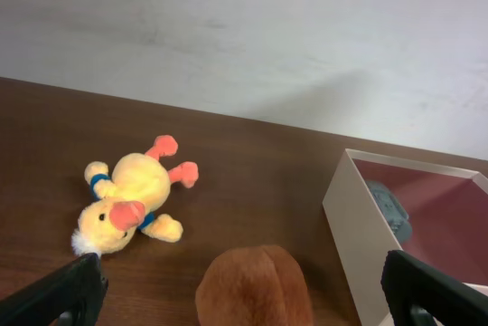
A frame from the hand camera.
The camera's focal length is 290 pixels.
<question>How far ahead of your fingertips is the brown plush, counting only the way the gripper faces?</question>
<answer>Approximately 6.3 centimeters.</answer>
<question>What lateral offset do the fingertips have to make up to be aligned with the brown plush?</question>
<answer>Estimate: 0.4 centimeters to the right.</answer>
